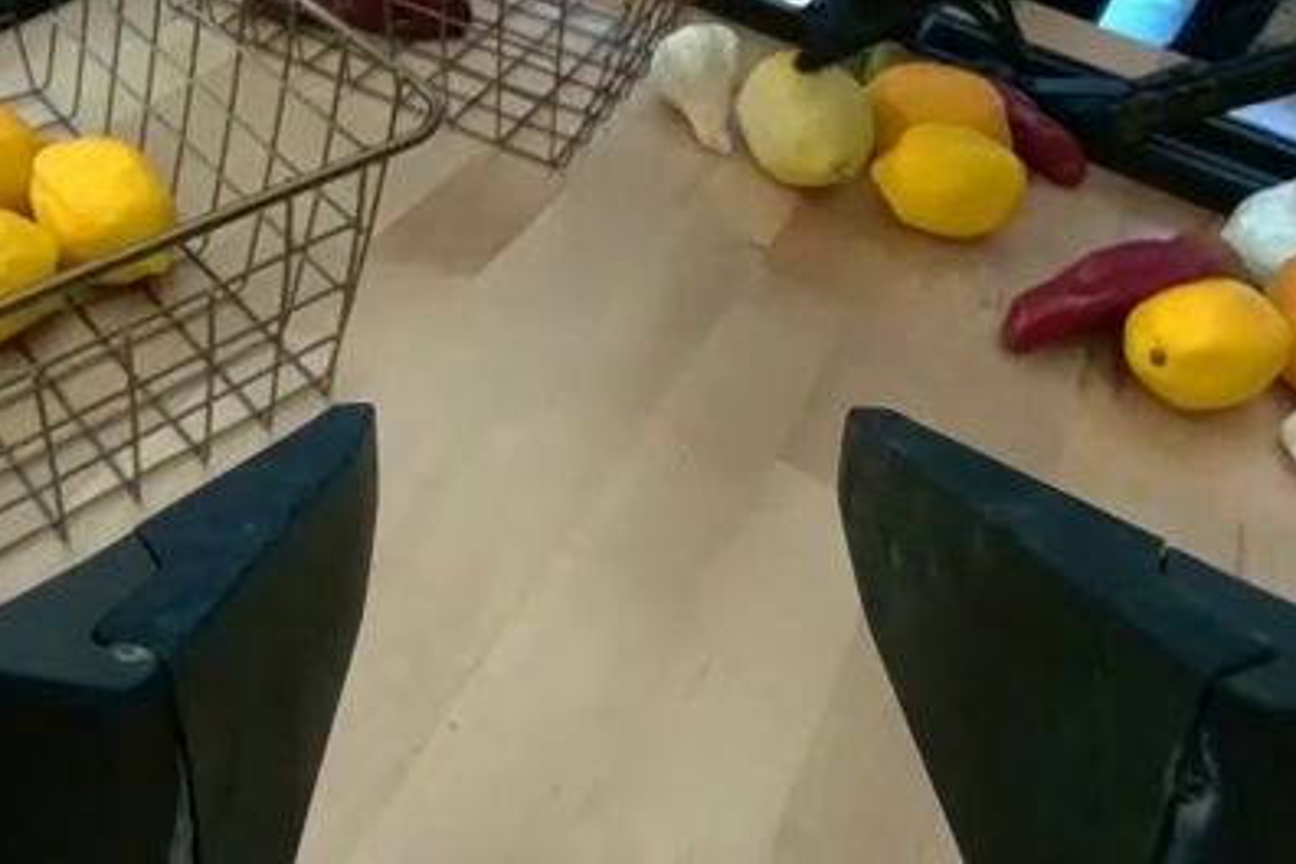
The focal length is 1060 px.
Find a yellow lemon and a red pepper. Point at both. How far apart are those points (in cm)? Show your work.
Yellow lemon: pixel (950, 175), depth ≈ 47.9 cm
Red pepper: pixel (1071, 306), depth ≈ 44.2 cm
Difference in the image plane ≈ 6.9 cm
Depth difference = 47.9 − 44.2 = 3.7 cm
Distance = √(difference in the image plane² + depth difference²) = √(6.9² + 3.7²) = 7.8 cm
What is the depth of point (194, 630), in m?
0.064
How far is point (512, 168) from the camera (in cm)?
50.4
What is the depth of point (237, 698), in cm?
7.0
